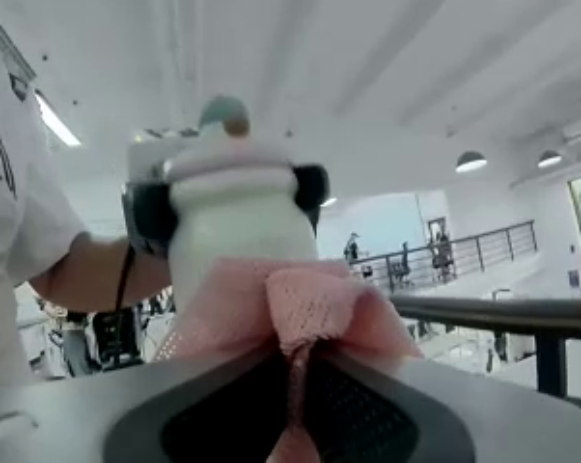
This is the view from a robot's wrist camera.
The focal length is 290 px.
> So how far is the surface at column 74, row 174 from the surface at column 203, row 238?
A) 6.12 meters
B) 4.11 meters
A)
> So how far is the surface at column 535, row 45 from the cloth near column 282, row 305?
A) 5.15 meters
B) 1.11 meters
C) 0.52 meters
D) 2.39 meters
A)
> So how far is the surface at column 410, row 116 from the surface at column 431, row 56?
A) 1.56 meters
B) 2.39 meters
A)
> So how far is the surface at column 265, row 292 from the surface at column 41, row 89?
A) 17.57 meters
B) 4.52 meters
C) 8.91 meters
B)
> How much further from the camera does the surface at column 41, row 89 appear to be than the cloth near column 282, row 305?
A) 9.70 meters
B) 5.12 meters
C) 1.43 meters
D) 2.70 meters
D)
